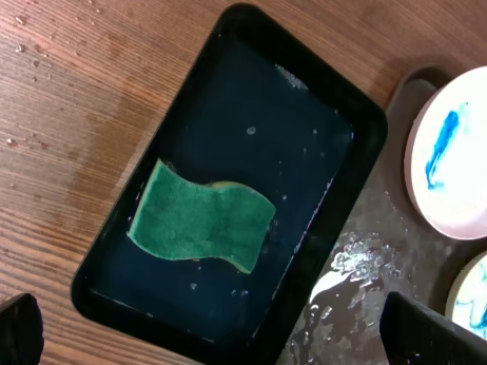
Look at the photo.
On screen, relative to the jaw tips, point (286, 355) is lower.
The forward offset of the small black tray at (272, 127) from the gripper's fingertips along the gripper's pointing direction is 24.2cm.
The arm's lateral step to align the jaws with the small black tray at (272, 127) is 5.6cm to the right.
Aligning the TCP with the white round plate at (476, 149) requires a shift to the right.
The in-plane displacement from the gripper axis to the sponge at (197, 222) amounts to 1.1cm to the left and 7.0cm down.
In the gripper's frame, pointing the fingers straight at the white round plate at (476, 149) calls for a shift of 30.5cm to the right and 5.6cm down.
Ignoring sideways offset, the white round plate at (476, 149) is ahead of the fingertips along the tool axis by 30.1cm.
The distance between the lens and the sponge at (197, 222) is 27.2cm.
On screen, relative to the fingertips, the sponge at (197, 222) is higher.
